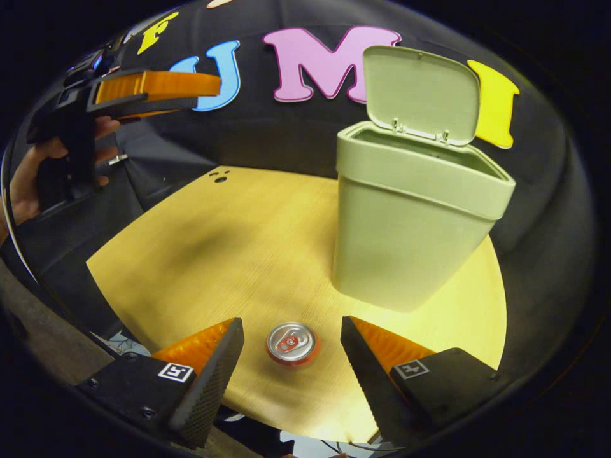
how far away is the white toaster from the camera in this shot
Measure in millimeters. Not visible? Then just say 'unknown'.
unknown
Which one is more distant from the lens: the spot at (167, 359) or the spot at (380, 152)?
spot at (380, 152)
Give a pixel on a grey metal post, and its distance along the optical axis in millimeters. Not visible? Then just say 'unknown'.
unknown
